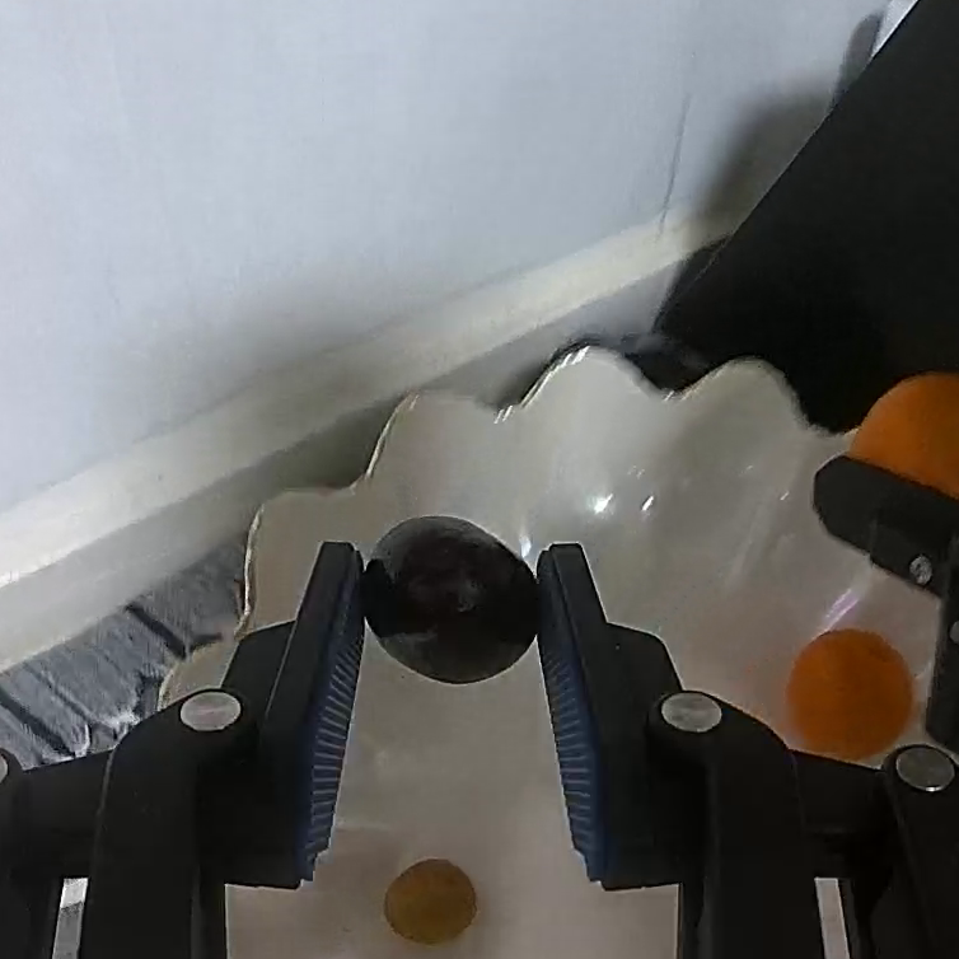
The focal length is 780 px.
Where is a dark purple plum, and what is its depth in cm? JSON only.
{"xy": [450, 599], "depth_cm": 11.1}
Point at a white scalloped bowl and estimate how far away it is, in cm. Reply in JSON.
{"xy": [585, 444], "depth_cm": 27.4}
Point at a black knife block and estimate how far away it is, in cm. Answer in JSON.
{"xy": [953, 176], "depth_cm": 20.6}
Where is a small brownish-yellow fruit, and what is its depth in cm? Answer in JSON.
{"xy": [430, 902], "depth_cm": 18.1}
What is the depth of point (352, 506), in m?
0.24
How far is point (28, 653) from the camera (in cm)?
25.1
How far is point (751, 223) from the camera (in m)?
0.29
